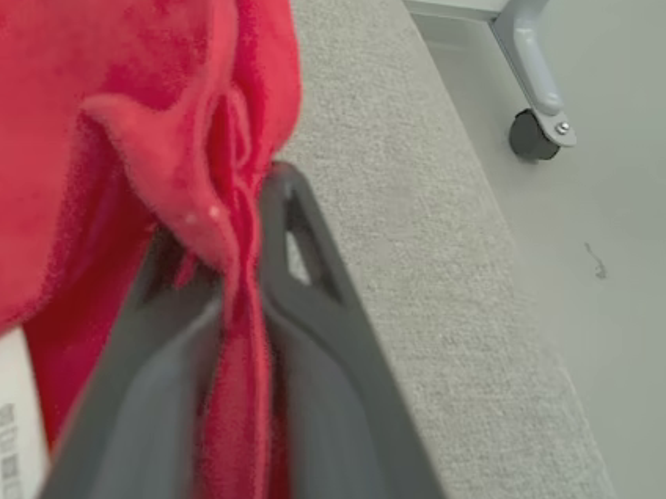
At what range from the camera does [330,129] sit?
33.1 centimetres

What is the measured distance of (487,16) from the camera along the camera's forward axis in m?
0.981

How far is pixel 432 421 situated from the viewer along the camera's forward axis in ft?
0.916

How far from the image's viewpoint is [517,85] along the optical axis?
110.5cm

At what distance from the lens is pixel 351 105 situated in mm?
349

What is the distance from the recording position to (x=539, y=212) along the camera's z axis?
100.8 centimetres

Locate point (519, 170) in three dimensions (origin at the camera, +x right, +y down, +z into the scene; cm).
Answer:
(23.8, -10.5, 104.7)

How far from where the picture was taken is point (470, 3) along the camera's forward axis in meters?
0.949

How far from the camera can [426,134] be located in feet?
1.217

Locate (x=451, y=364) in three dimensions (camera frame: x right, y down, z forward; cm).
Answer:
(4.1, 4.0, 29.6)

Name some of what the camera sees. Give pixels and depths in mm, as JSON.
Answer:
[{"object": "wheeled frame leg", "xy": [536, 80], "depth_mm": 993}]
